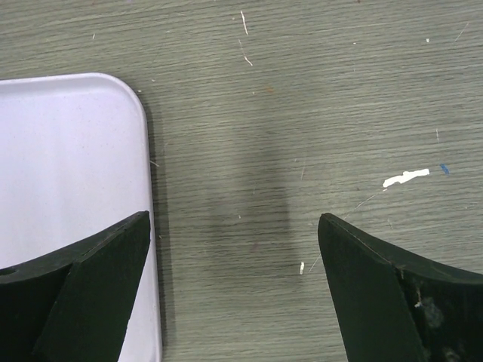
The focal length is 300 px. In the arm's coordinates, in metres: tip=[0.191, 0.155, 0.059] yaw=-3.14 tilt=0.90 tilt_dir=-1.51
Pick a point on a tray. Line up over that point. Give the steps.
Tray: at (76, 175)
Where the gripper would land: (239, 212)
Error right in the image ≈ -0.114 m
Error up in the image ≈ 0.025 m
Image right, in the arm's axes = (cos(yaw), sin(yaw)) = (cos(-3.14), sin(-3.14)) = (-1.000, -0.002)
Image up, in the arm's axes = (-sin(yaw), cos(yaw)) = (0.002, -1.000)
Move = error right · image right + error up · image up = -0.114 · (-1.000, -0.002) + 0.025 · (0.002, -1.000) = (0.114, -0.025) m
New position = tip + move = (0.191, 0.155) + (0.114, -0.025) = (0.305, 0.130) m
Length of the move = √(0.114² + (-0.025)²) = 0.117 m
Lined up to begin with (within 0.02 m)? 0.117 ≥ 0.02, so no
